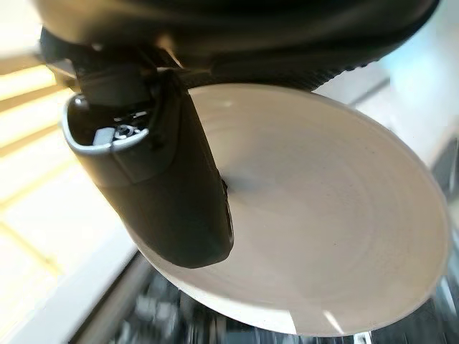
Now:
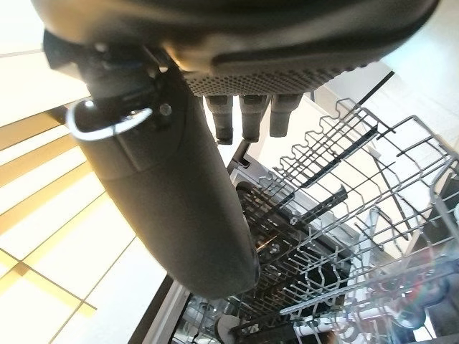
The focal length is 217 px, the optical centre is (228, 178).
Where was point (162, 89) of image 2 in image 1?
on the gripper
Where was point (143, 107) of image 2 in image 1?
moved
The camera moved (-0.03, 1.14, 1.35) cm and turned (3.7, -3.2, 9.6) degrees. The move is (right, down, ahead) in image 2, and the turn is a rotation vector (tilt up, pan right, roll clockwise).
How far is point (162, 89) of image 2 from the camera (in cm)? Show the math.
Match in image 1: it moves with the camera, so can't triangulate
Depth by eye: about 5.2 cm
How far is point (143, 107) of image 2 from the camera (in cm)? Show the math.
Match in image 1: it moved, so can't triangulate
Depth by eye: about 5.2 cm
